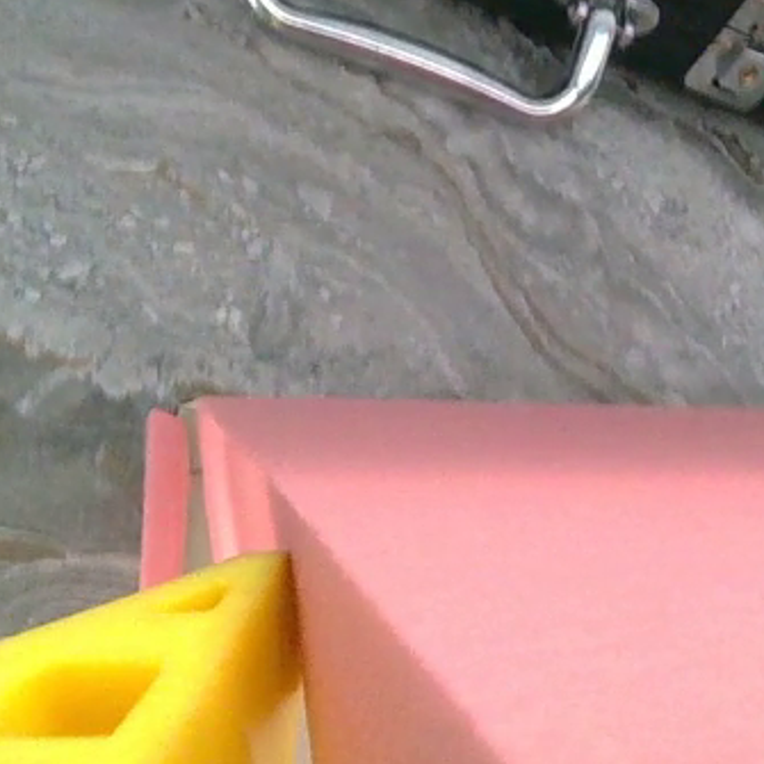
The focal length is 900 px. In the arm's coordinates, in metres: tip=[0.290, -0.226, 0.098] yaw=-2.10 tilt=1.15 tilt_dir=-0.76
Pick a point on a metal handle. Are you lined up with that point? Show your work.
Metal handle: at (409, 44)
Where the gripper would land if it went straight down: (293, 737)
Gap right in the picture ≈ 0.003 m
Gap up in the picture ≈ 0.166 m
Picture right, in the arm's axes = (cos(yaw), sin(yaw)) = (cos(-2.10), sin(-2.10)) = (-0.505, -0.863)
Picture up, in the arm's axes = (-sin(yaw), cos(yaw)) = (0.863, -0.505)
Move = gap right * picture right + gap up * picture up = 0.003 * (-0.505, -0.863) + 0.166 * (0.863, -0.505) = (0.142, -0.086) m
New position = tip + move = (0.290, -0.226) + (0.142, -0.086) = (0.432, -0.312) m
Length of the move = sqrt(0.142^2 + (-0.086)^2) = 0.166 m
Lined up (within 0.02 m)? 0.166 >= 0.02, so no
